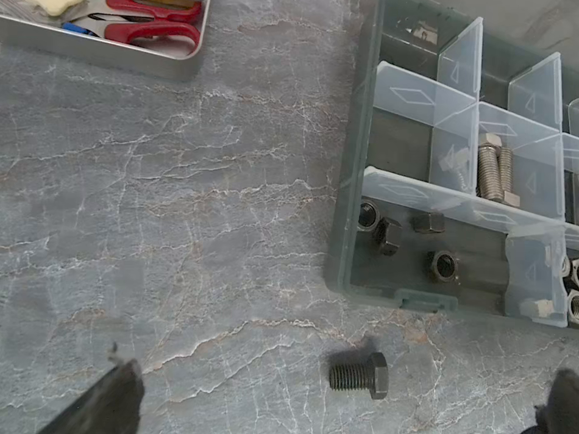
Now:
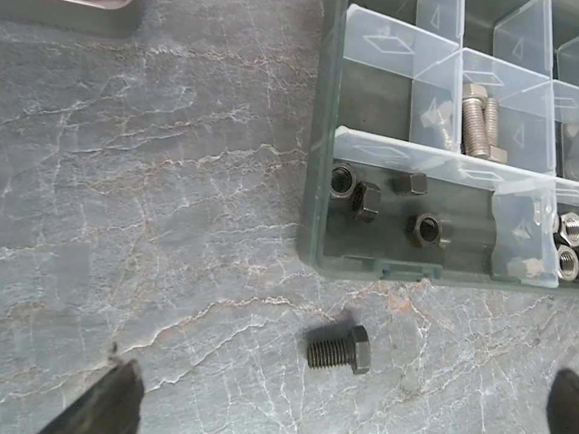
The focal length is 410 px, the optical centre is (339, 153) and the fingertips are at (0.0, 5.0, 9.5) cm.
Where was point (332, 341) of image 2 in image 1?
[353, 365]
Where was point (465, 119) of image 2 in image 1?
[480, 165]
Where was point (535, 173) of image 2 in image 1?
[545, 218]
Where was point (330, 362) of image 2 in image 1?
[350, 385]
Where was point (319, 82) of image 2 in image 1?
[349, 126]
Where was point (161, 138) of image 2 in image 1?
[210, 169]
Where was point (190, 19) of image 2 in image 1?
[240, 68]
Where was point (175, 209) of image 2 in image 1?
[218, 233]
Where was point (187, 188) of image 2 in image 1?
[230, 215]
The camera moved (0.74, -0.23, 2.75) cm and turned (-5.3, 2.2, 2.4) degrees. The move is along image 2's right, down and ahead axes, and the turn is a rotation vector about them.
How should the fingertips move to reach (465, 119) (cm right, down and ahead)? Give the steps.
Same point in image 1: (480, 165)
Lens distortion: small
Without the rotation = (480, 165) rotated by (5.3, -2.2, -2.4) degrees = (462, 122)
Parallax in x = 462 − 465 = -3 px, too small to triangulate
Estimated depth ≈ 28.1 cm
Right of the camera = (x − centre x) × depth ÷ focal length = (465 − 339) × 28.1 ÷ 410 = 8.6 cm
Down from the camera = (y − centre y) × depth ÷ focal length = (119 − 153) × 28.1 ÷ 410 = -2.3 cm
Offset = (right, down, depth) − fingertips = (8.6, -2.3, 28.1) − (0.0, 5.0, 9.5) = (8.6, -7.3, 18.6) cm
If I closed now, would that point be between the fingertips? no
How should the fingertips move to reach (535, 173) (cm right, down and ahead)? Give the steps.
Same point in image 1: (545, 218)
Lens distortion: small
Without the rotation = (545, 218) rotated by (5.3, -2.2, -2.4) degrees = (526, 171)
Parallax in x = 526 − 535 = -9 px, too small to triangulate
Estimated depth ≈ 24.4 cm
Right of the camera = (x − centre x) × depth ÷ focal length = (535 − 339) × 24.4 ÷ 410 = 11.7 cm
Down from the camera = (y − centre y) × depth ÷ focal length = (173 − 153) × 24.4 ÷ 410 = 1.2 cm
Offset = (right, down, depth) − fingertips = (11.7, 1.2, 24.4) − (0.0, 5.0, 9.5) = (11.7, -3.8, 14.9) cm
If I closed now, would that point be between the fingertips? no
